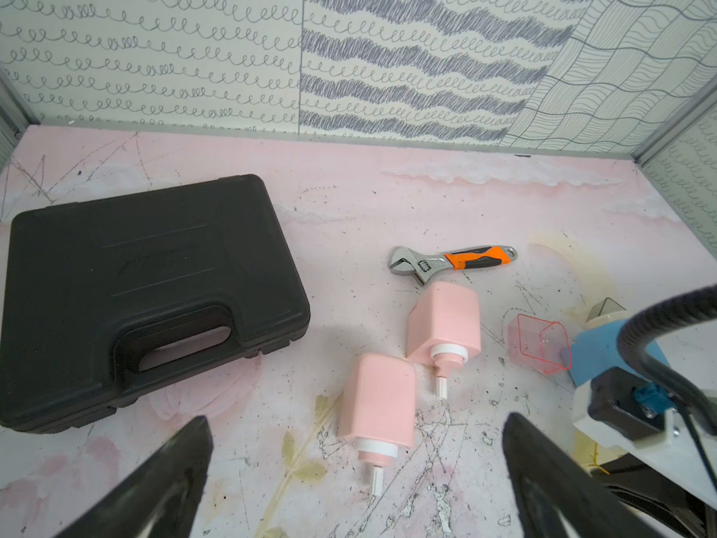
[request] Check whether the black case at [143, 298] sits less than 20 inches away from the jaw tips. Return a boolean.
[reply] True
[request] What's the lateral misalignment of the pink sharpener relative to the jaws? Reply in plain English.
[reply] 0.7 inches right to line up with the pink sharpener.
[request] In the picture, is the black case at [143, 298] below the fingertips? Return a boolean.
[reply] False.
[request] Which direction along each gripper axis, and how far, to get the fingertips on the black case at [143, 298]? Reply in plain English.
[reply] The TCP reaches the black case at [143, 298] after a tool-frame translation of 7.3 inches left, 2.2 inches down and 6.2 inches forward.
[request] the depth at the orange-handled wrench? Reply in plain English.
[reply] The camera is 16.4 inches from the orange-handled wrench.
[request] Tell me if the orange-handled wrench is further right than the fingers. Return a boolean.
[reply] True
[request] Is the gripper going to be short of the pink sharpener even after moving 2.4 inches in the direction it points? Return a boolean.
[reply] True
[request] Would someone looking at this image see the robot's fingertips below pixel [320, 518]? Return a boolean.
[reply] False.
